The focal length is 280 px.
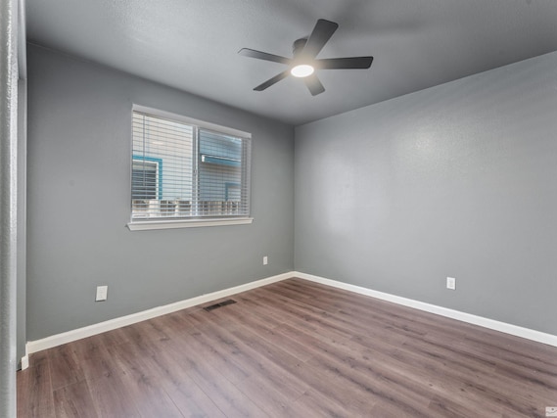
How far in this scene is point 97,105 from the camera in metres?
2.42

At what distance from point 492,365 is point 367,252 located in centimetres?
165

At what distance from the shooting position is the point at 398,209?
10.6 ft

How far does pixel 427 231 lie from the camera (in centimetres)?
303

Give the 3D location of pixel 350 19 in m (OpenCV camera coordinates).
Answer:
(0.50, -1.31, 1.91)

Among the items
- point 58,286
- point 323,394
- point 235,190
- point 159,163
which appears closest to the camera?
point 323,394

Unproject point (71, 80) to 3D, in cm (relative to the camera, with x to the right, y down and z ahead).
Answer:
(-174, -108, 228)

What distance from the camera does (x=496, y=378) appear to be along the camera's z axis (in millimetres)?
1882

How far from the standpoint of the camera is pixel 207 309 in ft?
9.79

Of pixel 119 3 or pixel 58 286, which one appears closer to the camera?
pixel 119 3

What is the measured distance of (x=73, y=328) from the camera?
2289mm

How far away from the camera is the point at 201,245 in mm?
3200

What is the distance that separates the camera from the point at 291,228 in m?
4.35

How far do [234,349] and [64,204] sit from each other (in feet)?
6.05

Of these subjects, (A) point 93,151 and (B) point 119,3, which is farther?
(A) point 93,151

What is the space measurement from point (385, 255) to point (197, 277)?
88.1 inches

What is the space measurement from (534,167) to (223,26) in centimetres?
280

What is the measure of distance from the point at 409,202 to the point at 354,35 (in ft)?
6.13

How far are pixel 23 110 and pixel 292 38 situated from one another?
6.50 feet

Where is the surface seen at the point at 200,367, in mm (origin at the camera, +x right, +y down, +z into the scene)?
(-562, 1135, 1960)

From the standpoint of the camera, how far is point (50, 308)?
2181 millimetres

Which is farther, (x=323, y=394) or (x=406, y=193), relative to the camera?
(x=406, y=193)

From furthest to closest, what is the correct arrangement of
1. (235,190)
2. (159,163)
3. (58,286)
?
1. (235,190)
2. (159,163)
3. (58,286)
